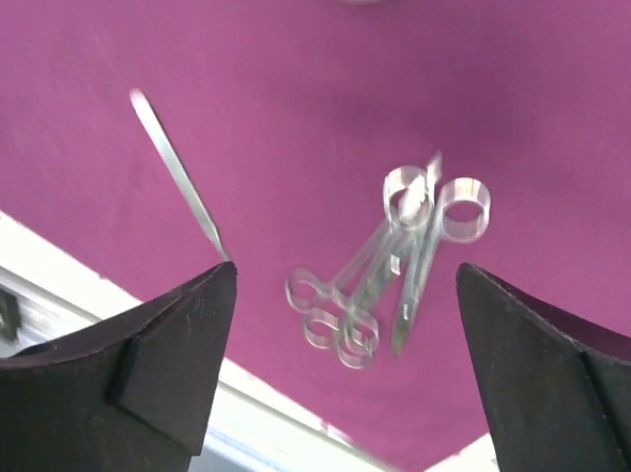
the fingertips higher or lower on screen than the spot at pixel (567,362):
higher
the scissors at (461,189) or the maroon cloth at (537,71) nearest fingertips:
the scissors
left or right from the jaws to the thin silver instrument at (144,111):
left
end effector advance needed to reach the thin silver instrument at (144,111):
0.132 m
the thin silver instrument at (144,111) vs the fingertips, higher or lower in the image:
higher
